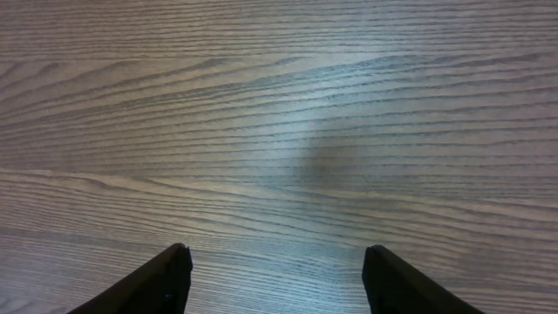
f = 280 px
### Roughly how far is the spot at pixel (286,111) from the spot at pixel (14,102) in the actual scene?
31.0 cm

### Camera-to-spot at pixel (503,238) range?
24.0 cm

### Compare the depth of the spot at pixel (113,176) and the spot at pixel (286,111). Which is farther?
the spot at pixel (113,176)

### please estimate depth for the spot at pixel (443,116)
23.8 cm

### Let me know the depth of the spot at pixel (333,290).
27.3 cm

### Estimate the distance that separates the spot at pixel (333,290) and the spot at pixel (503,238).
15.5 cm

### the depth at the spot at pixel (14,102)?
31.6 cm

